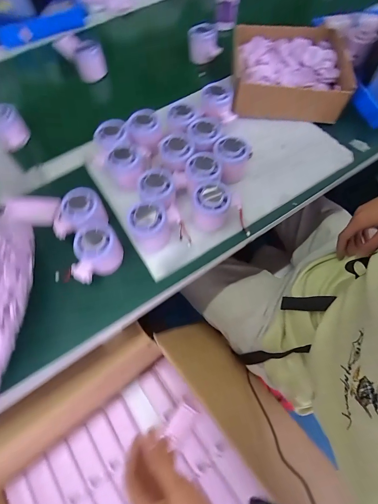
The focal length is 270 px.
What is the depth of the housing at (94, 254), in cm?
38.3
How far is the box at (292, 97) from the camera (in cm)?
51.6
